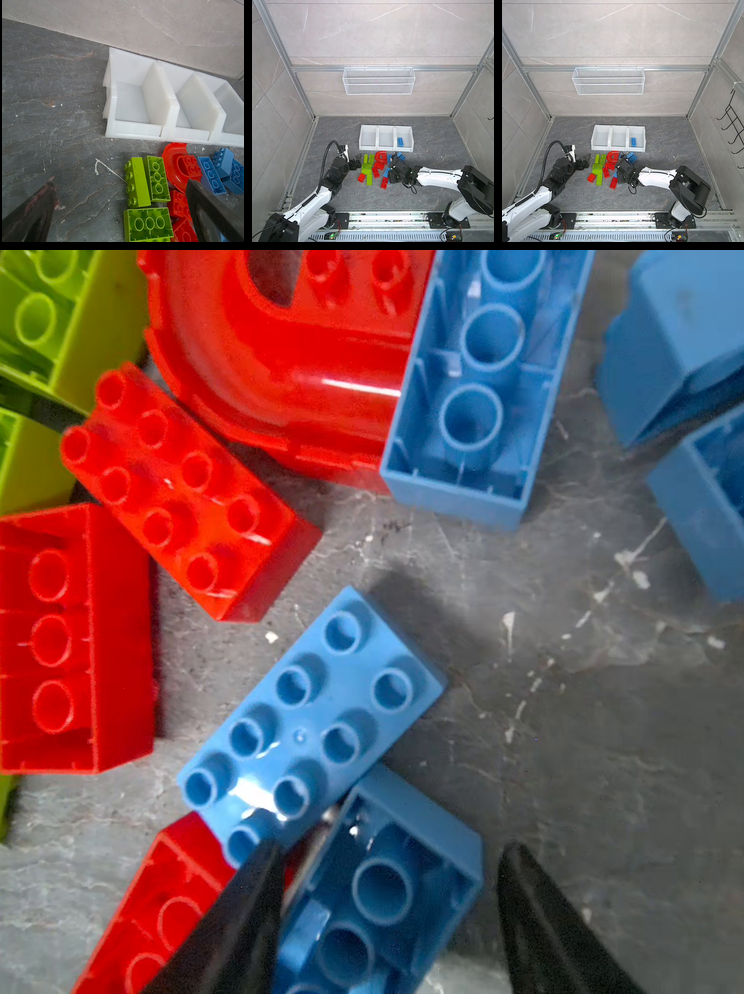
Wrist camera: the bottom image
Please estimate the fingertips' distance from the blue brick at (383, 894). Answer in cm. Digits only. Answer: 0.6
